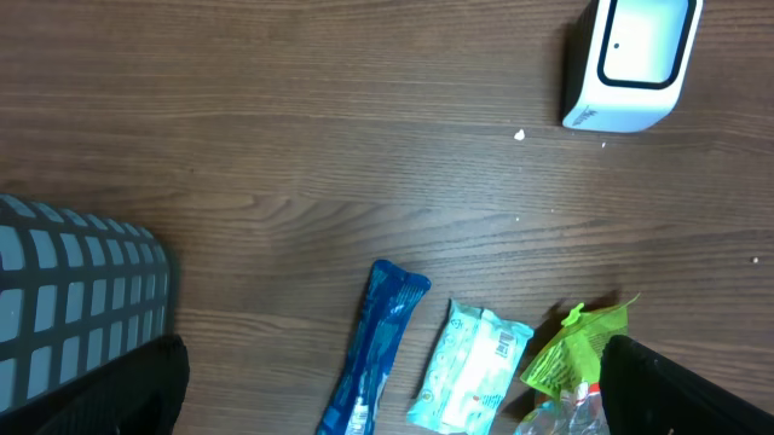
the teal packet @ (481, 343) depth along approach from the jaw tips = 21.2 centimeters.
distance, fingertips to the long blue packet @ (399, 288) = 28.4 centimeters.
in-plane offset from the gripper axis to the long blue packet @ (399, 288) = Right by 1.0 centimeters / down by 15.4 centimeters.
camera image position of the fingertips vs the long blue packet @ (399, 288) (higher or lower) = Lower.
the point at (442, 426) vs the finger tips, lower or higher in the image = Lower.
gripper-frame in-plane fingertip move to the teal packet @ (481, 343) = Right by 8.8 centimeters / down by 19.9 centimeters.
